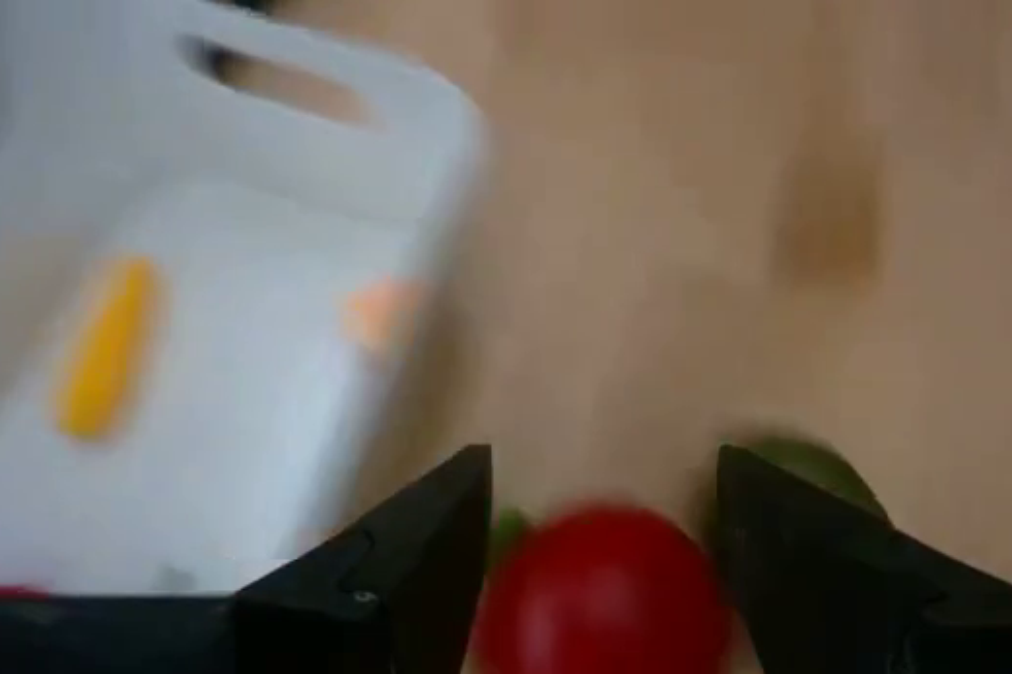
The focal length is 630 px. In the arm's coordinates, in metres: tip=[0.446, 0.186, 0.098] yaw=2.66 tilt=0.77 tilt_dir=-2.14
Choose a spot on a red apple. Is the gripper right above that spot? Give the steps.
Red apple: at (603, 606)
Where the gripper would land: (574, 521)
Gap right in the image ≈ 0.005 m
Gap up in the image ≈ -0.021 m
Image right, in the arm's axes = (cos(yaw), sin(yaw)) = (cos(2.66), sin(2.66)) = (-0.886, 0.463)
Image up, in the arm's axes = (-sin(yaw), cos(yaw)) = (-0.463, -0.886)
Move = gap right * image right + gap up * image up = 0.005 * (-0.886, 0.463) + (-0.021) * (-0.463, -0.886) = (0.005, 0.021) m
Goal = tip + move = (0.446, 0.186) + (0.005, 0.021) = (0.451, 0.207) m
Distance to move = sqrt(0.005^2 + 0.021^2) = 0.022 m
Lined up (within 0.02 m)? 0.022 >= 0.02, so no
